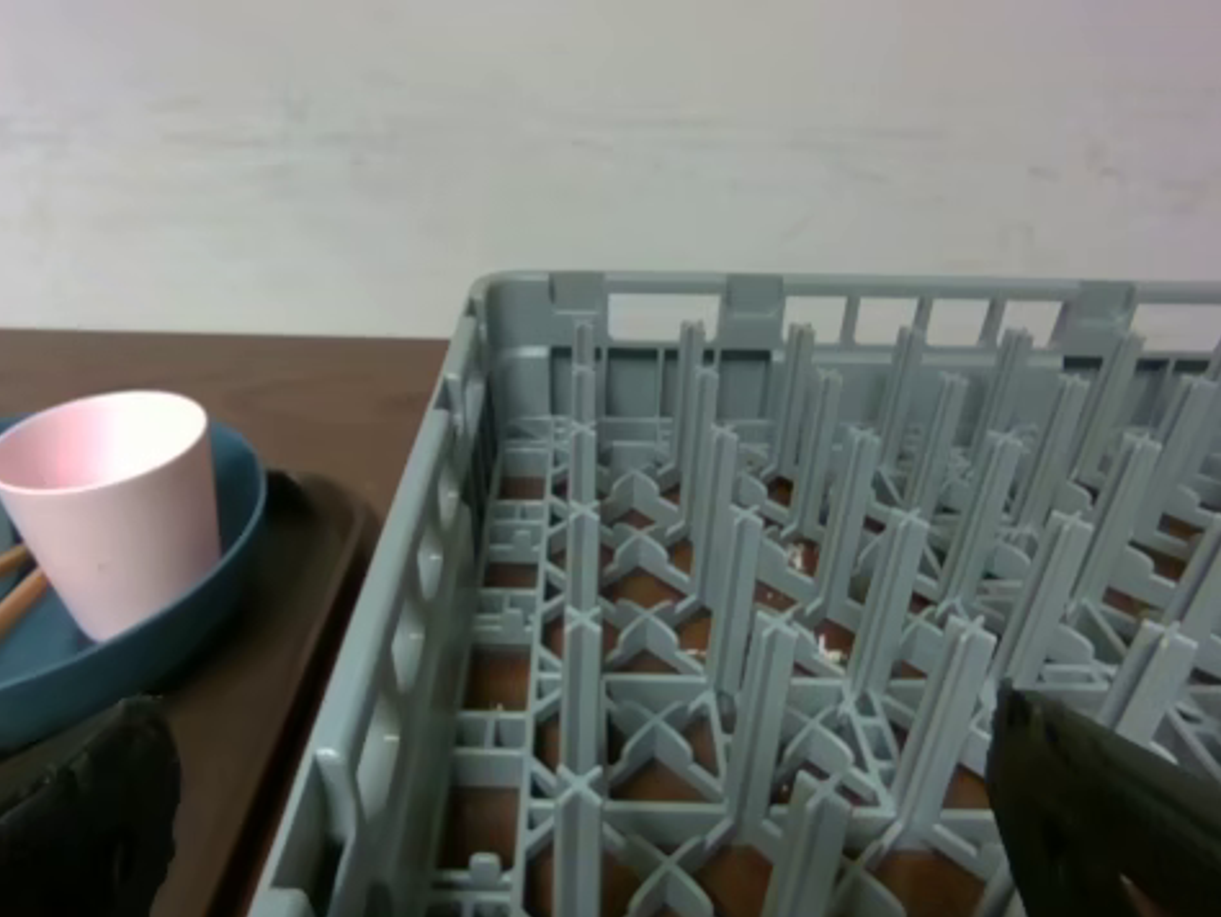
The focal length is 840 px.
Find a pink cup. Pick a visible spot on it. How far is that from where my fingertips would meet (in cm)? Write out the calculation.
Where the fingertips would meet: at (562, 767), depth ≈ 9.5 cm
Pink cup: at (112, 562), depth ≈ 29.9 cm
Forward = object depth − fingertip depth = 29.9 − 9.5 = 20.4 cm
Right of the fingertips ≈ -16.2 cm
Down from the fingertips ≈ 0.2 cm
Straight-line distance = √(forward² + right² + down²) = √(20.4² + (-16.2)² + 0.2²) = 26.1 cm
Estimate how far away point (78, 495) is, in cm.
28.1
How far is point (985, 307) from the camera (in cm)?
48.1
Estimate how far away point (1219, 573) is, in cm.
27.8
